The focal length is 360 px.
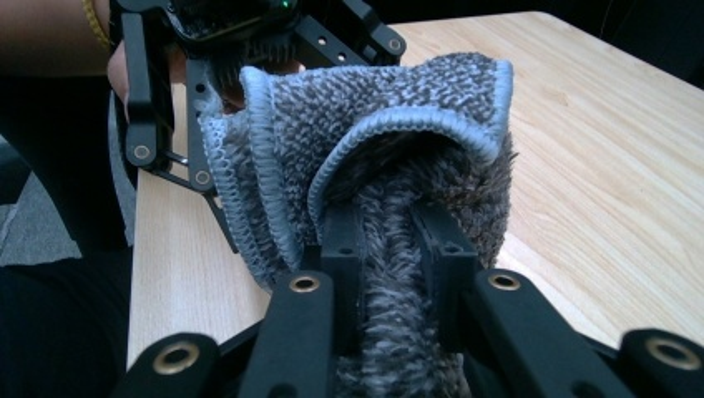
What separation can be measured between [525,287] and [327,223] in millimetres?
45

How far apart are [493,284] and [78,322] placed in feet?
0.967

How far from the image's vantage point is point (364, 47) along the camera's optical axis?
15.2 cm

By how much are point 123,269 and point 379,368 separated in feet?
1.030

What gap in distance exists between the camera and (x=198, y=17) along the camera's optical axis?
127 mm

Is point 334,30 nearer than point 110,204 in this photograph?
Yes

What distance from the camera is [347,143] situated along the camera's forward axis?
8.5 centimetres

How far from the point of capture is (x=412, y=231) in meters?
0.091

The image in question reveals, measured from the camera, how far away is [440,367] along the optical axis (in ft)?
0.256

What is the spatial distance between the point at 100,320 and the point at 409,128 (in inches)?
11.33

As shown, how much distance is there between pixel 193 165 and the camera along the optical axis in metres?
0.128

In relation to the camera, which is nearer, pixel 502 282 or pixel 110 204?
pixel 502 282

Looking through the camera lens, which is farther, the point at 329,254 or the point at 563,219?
the point at 563,219

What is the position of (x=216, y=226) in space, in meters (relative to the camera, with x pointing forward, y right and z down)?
(0.246, -0.092, 0.019)

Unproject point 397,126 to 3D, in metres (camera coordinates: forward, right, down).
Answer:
(0.083, 0.011, -0.017)

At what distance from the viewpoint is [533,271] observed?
0.233m

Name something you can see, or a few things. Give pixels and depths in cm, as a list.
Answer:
- grey fluffy cloth [391,150]: 9.4 cm

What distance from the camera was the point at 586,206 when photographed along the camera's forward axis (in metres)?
0.276
